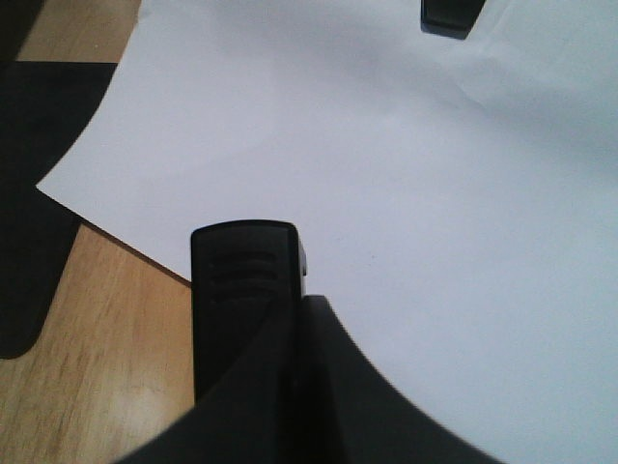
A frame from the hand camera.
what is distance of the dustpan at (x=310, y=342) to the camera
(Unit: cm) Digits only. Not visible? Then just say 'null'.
null
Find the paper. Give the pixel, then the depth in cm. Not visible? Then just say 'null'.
(x=386, y=145), 25cm
